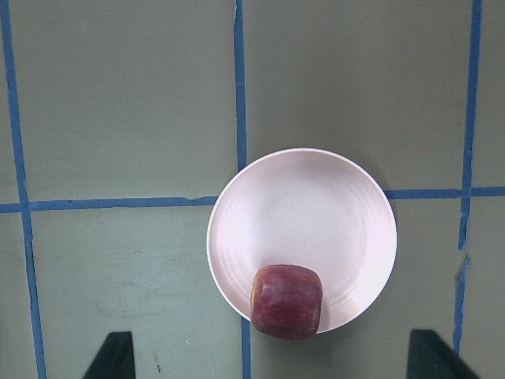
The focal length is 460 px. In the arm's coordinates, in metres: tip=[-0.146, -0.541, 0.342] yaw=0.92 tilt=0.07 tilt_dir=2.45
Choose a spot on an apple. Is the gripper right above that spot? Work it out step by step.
Apple: at (286, 294)
Where the gripper would land: (254, 224)
Error right in the picture ≈ 0.028 m
Error up in the picture ≈ -0.060 m
Picture right, in the arm's axes = (cos(yaw), sin(yaw)) = (cos(0.92), sin(0.92)) = (0.606, 0.796)
Picture up, in the arm's axes = (-sin(yaw), cos(yaw)) = (-0.796, 0.606)
Move = error right × picture right + error up × picture up = 0.028 × (0.606, 0.796) + (-0.060) × (-0.796, 0.606) = (0.065, -0.014) m
New position = tip + move = (-0.146, -0.541) + (0.065, -0.014) = (-0.081, -0.555) m
Distance to move = √(0.065² + (-0.014)²) = 0.066 m
Lined up (within 0.02 m)? 0.066 ≥ 0.02, so no
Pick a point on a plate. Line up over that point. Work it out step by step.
Plate: at (305, 208)
Where the gripper would land: (254, 224)
Error right in the picture ≈ 0.055 m
Error up in the picture ≈ 0.015 m
Picture right, in the arm's axes = (cos(yaw), sin(yaw)) = (cos(0.92), sin(0.92)) = (0.606, 0.796)
Picture up, in the arm's axes = (-sin(yaw), cos(yaw)) = (-0.796, 0.606)
Move = error right × picture right + error up × picture up = 0.055 × (0.606, 0.796) + 0.015 × (-0.796, 0.606) = (0.021, 0.053) m
New position = tip + move = (-0.146, -0.541) + (0.021, 0.053) = (-0.125, -0.488) m
Distance to move = √(0.021² + 0.053²) = 0.057 m
Lined up already (within 0.02 m)? 0.057 ≥ 0.02, so no
